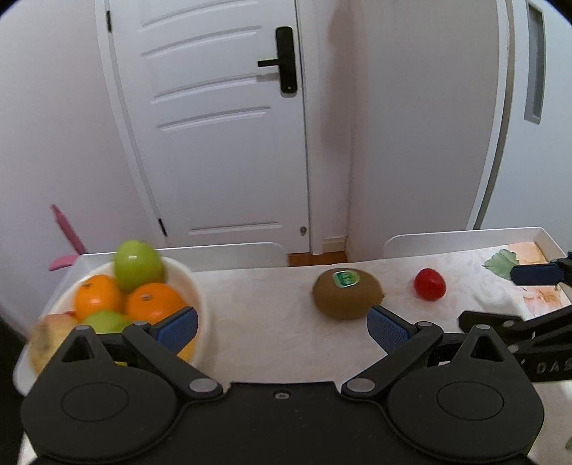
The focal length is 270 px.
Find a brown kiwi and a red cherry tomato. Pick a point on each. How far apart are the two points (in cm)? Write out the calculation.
Brown kiwi: pixel (344, 293), depth ≈ 21.3 cm
Red cherry tomato: pixel (429, 284), depth ≈ 22.4 cm
Difference across the image ≈ 8.9 cm
Depth difference = 22.4 − 21.3 = 1.1 cm
Distance = √(difference across the image² + depth difference²) = √(8.9² + 1.1²) = 9.0 cm
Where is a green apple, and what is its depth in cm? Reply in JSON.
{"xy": [138, 264], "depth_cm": 21.6}
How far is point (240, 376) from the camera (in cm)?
19.5
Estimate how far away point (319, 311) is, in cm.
23.9
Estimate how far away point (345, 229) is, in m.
1.311
